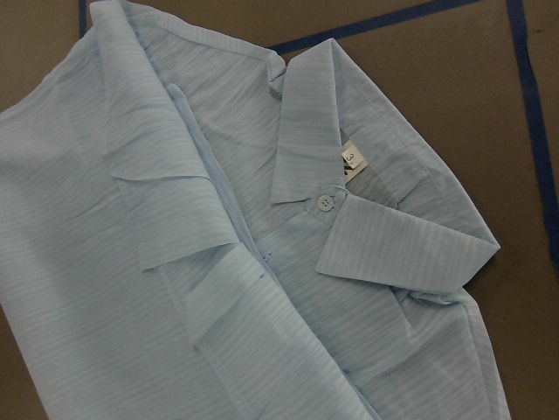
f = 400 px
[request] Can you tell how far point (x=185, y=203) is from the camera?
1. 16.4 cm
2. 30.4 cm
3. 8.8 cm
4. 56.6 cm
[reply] 2. 30.4 cm
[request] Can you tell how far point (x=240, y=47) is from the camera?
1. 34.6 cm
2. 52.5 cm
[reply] 1. 34.6 cm
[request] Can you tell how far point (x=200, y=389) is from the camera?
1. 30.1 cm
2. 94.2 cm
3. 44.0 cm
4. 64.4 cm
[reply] 1. 30.1 cm
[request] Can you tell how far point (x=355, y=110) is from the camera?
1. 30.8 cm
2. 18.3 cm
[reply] 1. 30.8 cm
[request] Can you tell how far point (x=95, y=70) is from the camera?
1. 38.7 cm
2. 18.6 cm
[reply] 1. 38.7 cm
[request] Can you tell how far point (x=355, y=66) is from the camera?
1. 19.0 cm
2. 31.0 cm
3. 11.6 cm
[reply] 2. 31.0 cm
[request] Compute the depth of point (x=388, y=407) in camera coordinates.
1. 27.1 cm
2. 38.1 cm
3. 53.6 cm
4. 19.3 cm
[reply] 1. 27.1 cm
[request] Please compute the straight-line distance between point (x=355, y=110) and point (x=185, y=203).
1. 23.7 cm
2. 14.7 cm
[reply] 2. 14.7 cm
